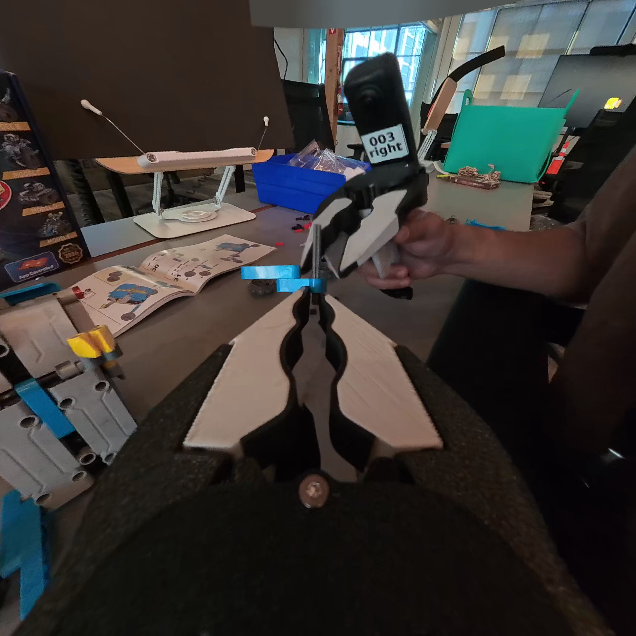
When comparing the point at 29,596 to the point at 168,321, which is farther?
the point at 168,321

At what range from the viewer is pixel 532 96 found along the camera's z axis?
4.889 meters

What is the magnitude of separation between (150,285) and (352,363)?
346mm

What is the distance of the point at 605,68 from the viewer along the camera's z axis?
3.918m

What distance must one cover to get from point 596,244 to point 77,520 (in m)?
0.545

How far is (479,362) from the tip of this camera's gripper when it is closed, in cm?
19.7

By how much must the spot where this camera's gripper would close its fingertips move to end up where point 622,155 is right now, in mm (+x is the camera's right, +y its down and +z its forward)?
(1190, -621, 891)

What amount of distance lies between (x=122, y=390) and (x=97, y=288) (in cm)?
17.6

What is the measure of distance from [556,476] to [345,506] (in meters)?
0.215

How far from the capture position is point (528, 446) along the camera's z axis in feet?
0.627

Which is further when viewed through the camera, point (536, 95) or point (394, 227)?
point (536, 95)

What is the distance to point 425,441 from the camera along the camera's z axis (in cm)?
6.4

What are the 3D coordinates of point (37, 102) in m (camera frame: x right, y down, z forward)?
(-0.357, -0.274, 0.340)

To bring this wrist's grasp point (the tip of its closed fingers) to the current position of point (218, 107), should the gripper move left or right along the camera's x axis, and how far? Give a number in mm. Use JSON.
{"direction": "left", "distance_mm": 181}

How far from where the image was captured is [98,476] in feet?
0.583

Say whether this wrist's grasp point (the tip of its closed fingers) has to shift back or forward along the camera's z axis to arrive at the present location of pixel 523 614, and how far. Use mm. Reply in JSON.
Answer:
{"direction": "back", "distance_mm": 114}

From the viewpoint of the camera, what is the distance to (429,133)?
57.15 inches

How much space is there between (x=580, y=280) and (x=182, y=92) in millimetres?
653

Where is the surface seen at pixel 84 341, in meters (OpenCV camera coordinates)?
(-0.101, 0.010, 0.116)

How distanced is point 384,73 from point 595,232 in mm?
315

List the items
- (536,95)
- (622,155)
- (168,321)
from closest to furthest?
(168,321) → (622,155) → (536,95)

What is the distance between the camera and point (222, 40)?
1.552ft

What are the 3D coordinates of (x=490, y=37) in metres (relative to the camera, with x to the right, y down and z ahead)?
(3.224, -5.243, 4.989)

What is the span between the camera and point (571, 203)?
115.1cm

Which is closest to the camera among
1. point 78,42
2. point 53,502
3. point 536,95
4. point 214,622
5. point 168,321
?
point 214,622

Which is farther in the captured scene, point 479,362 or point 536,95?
point 536,95

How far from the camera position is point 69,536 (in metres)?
0.156
